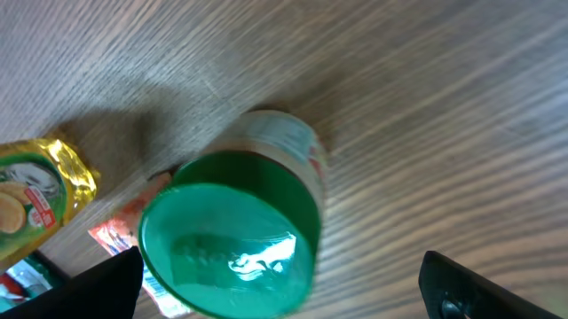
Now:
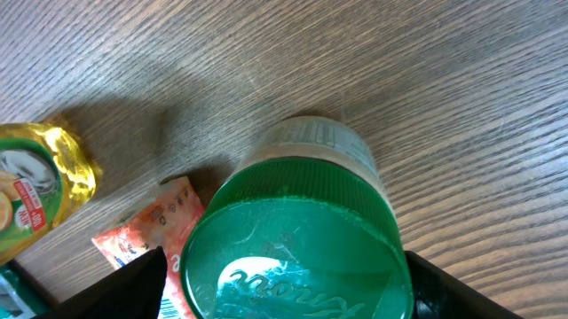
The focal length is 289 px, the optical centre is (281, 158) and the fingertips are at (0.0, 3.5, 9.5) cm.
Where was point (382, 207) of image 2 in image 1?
[292, 186]
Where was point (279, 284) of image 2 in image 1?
[213, 252]
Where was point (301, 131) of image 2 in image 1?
[243, 126]
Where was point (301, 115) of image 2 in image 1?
[255, 110]
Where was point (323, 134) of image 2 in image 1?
[261, 127]
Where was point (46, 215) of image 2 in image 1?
[55, 215]
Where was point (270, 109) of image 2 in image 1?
[228, 107]
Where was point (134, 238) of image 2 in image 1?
[120, 228]
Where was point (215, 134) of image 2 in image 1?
[186, 133]
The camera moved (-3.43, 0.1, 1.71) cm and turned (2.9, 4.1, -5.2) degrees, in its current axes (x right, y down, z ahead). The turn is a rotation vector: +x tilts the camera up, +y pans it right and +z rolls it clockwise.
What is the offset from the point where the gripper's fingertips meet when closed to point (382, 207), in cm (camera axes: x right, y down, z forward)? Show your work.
In image 1: (292, 186)
Lens distortion: small
Corrected for the turn = (292, 186) rotated by (-2.9, -4.1, 5.2) degrees = (268, 201)
Shift in x = 268 − 382 = -114 px
Pixels from centre = 268 − 281 = -13 px
Depth = (focal length × move right − pixels from centre × move ahead) ÷ shift = (289 × (-3.43) − (-13) × 1.71) ÷ (-114) = (-991.27 − (-22.23)) ÷ (-114) = -969.04 ÷ (-114) = 8.5 cm
Right of the camera = (x − centre x) × depth ÷ focal length = (382 − 281) × 8.5 ÷ 289 = 3.0 cm
Down from the camera = (y − centre y) × depth ÷ focal length = (207 − 158) × 8.5 ÷ 289 = 1.4 cm
Offset = (right, down, depth) − fingertips = (3.0, 1.4, 8.5) − (0.0, 3.5, 9.5) = (3.0, -2.1, -1.0) cm
Between the fingers? no
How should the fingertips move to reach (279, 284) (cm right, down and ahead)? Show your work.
In image 1: (213, 252)
Lens distortion: small
Corrected for the turn = (213, 252) rotated by (-2.9, -4.1, 5.2) degrees = (180, 263)
Shift in x = 180 − 279 = -99 px
Pixels from centre = 180 − 281 = -101 px
Depth = (focal length × move right − pixels from centre × move ahead) ÷ shift = (289 × (-3.43) − (-101) × 1.71) ÷ (-99) = (-991.27 − (-172.71)) ÷ (-99) = -818.56 ÷ (-99) = 8.3 cm
Right of the camera = (x − centre x) × depth ÷ focal length = (279 − 281) × 8.3 ÷ 289 = -0.1 cm
Down from the camera = (y − centre y) × depth ÷ focal length = (284 − 158) × 8.3 ÷ 289 = 3.6 cm
Offset = (right, down, depth) − fingertips = (-0.1, 3.6, 8.3) − (0.0, 3.5, 9.5) = (-0.1, 0.1, -1.2) cm
Between the fingers? yes
